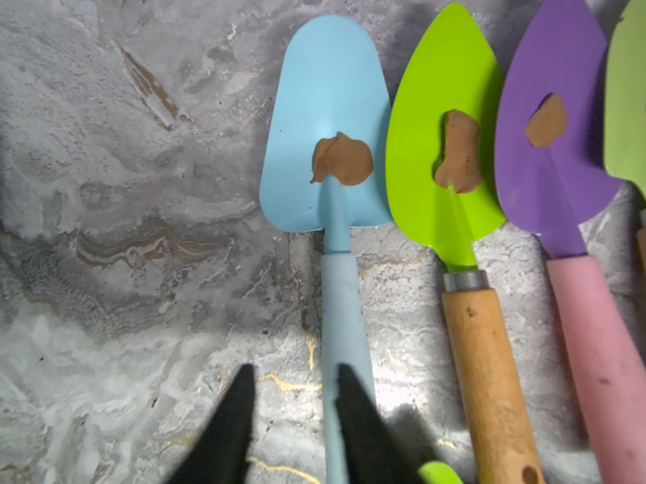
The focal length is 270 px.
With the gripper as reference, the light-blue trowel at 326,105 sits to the right.
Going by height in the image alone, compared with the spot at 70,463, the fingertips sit higher.
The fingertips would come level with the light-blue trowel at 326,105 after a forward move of 0.080 meters.
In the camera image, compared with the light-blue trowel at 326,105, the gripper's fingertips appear lower.
